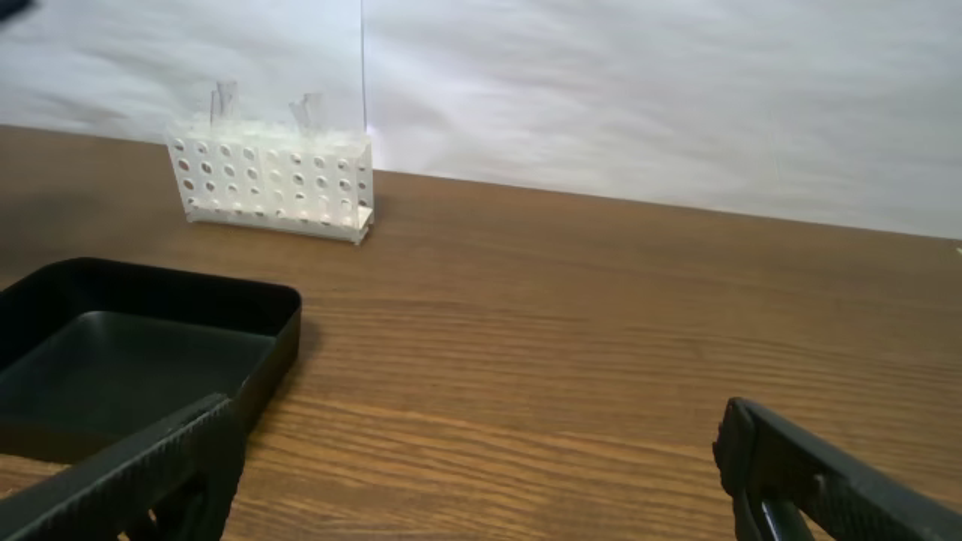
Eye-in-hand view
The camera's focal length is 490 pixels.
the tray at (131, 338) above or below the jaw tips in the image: Above.
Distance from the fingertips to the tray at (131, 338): 35 centimeters.
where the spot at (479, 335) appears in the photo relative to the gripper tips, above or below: Above.
